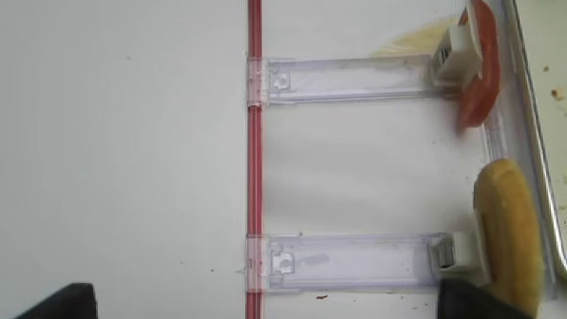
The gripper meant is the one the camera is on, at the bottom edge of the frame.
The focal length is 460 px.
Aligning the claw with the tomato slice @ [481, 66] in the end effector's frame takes 13.6 cm right and 4.4 cm up.
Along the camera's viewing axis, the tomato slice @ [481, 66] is 29.2 cm out.
